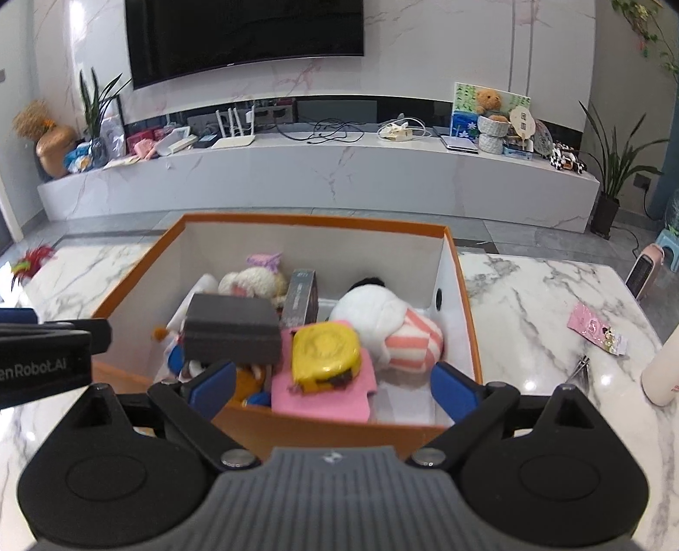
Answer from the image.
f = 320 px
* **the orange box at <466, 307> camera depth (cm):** 23.3
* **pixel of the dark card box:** <302, 292>
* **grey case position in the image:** <232, 327>
